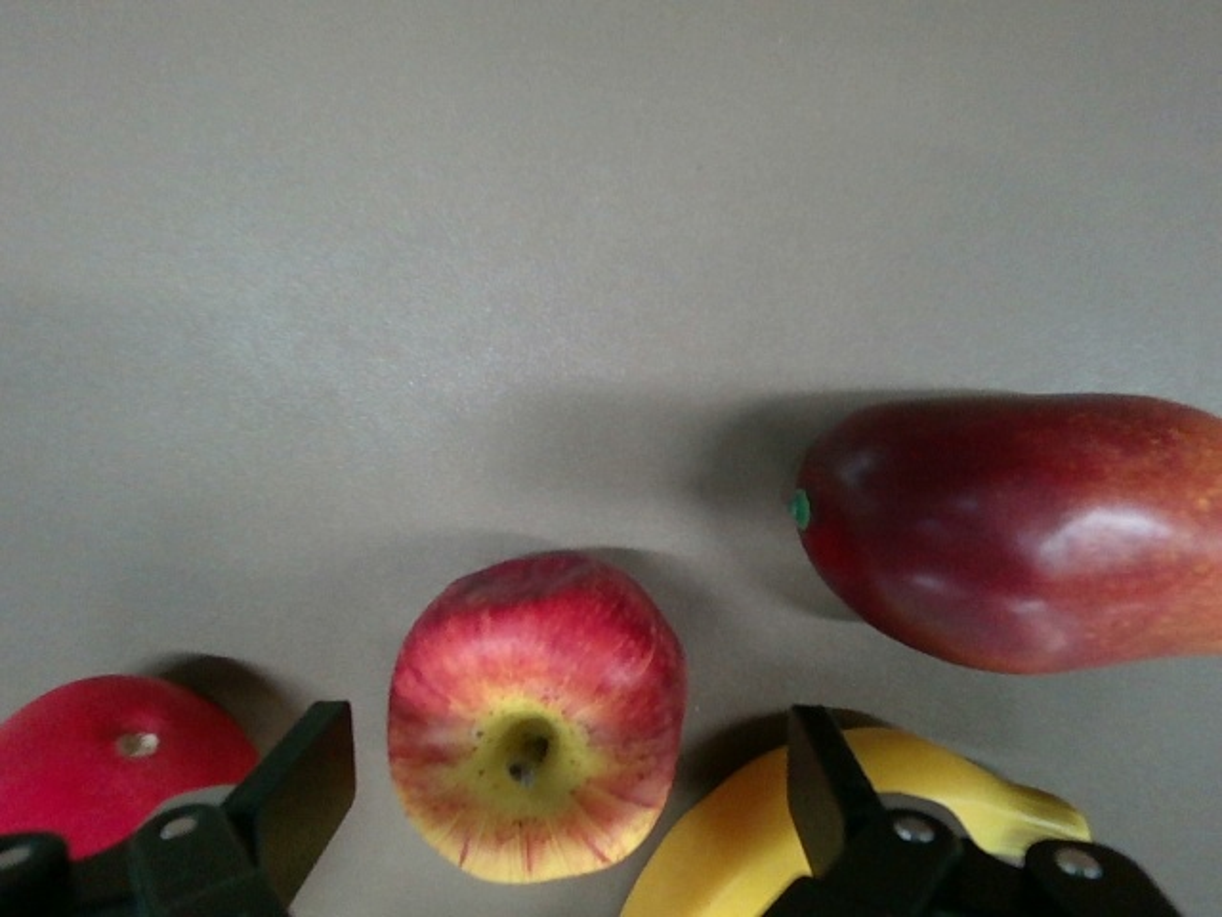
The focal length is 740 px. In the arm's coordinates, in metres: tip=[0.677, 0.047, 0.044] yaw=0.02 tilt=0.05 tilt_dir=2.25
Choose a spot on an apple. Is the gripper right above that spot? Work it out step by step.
Apple: at (537, 713)
Spot straight below the gripper: (570, 746)
Offset right in the image ~ -0.005 m
Offset up in the image ~ 0.012 m
Image right, in the arm's axes = (cos(yaw), sin(yaw)) = (cos(0.02), sin(0.02)) = (1.000, 0.020)
Image up, in the arm's axes = (-sin(yaw), cos(yaw)) = (-0.020, 1.000)
Move = offset right * image right + offset up * image up = -0.005 * (1.000, 0.020) + 0.012 * (-0.020, 1.000) = (-0.005, 0.012) m
Target = tip + move = (0.677, 0.047) + (-0.005, 0.012) = (0.672, 0.059) m
Distance to move = sqrt((-0.005)**2 + 0.012**2) = 0.013 m
Lined up (within 0.02 m)? 0.013 < 0.02, so yes
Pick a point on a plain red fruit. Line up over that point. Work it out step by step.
Plain red fruit: at (113, 755)
Spot straight below the gripper: (570, 746)
Offset right in the image ~ -0.105 m
Offset up in the image ~ -0.002 m
Image right, in the arm's axes = (cos(yaw), sin(yaw)) = (cos(0.02), sin(0.02)) = (1.000, 0.020)
Image up, in the arm's axes = (-sin(yaw), cos(yaw)) = (-0.020, 1.000)
Move = offset right * image right + offset up * image up = -0.105 * (1.000, 0.020) + (-0.002) * (-0.020, 1.000) = (-0.105, -0.004) m
Target = tip + move = (0.677, 0.047) + (-0.105, -0.004) = (0.572, 0.043) m
Distance to move = sqrt((-0.105)**2 + (-0.004)**2) = 0.105 m
Lined up before moving (within 0.02 m)? 0.105 >= 0.02, so no
